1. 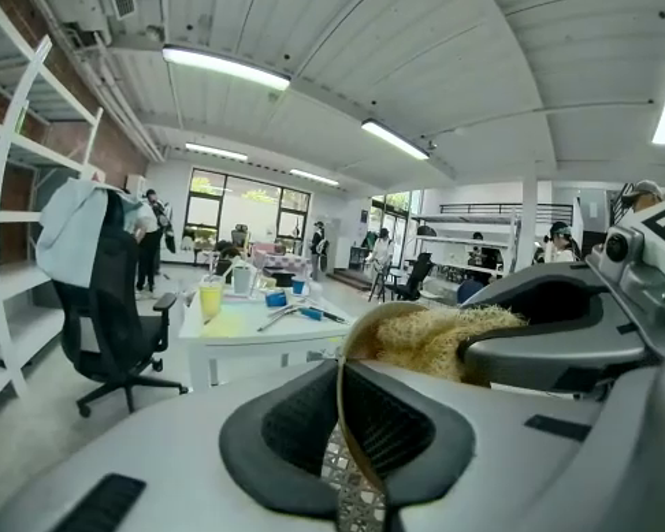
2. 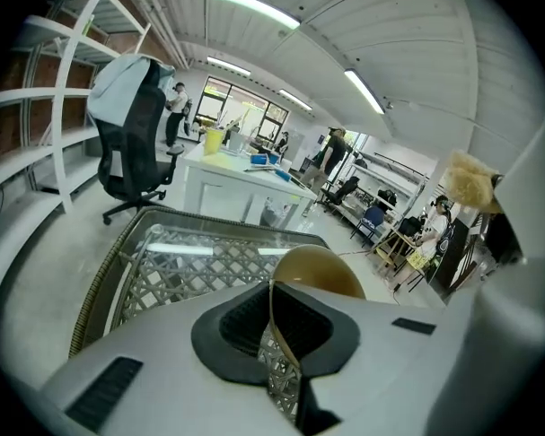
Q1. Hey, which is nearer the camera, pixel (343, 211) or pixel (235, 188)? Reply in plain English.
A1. Between pixel (343, 211) and pixel (235, 188), the one that comes first in depth is pixel (235, 188).

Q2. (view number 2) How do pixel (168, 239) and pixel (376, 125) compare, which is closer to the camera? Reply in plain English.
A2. Comparing how far pixel (168, 239) and pixel (376, 125) are from the camera, the nearer is pixel (168, 239).

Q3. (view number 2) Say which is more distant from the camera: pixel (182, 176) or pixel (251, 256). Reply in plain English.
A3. Between pixel (182, 176) and pixel (251, 256), the greater distance from the camera belongs to pixel (182, 176).

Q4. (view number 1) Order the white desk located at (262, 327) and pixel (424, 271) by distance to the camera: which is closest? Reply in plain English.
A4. Comparing the white desk located at (262, 327) with pixel (424, 271), the nearer to the camera is the white desk located at (262, 327).

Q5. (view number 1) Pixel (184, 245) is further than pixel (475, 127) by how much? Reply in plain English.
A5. The difference in camera distance, pixel (184, 245) minus pixel (475, 127), is 2.4 m.

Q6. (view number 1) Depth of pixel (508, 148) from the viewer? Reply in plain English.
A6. By my estimate, pixel (508, 148) is 2.2 m from the camera.

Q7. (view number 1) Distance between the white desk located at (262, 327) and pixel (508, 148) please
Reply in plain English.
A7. The Euclidean distance from the white desk located at (262, 327) to pixel (508, 148) measures 3.8 m.

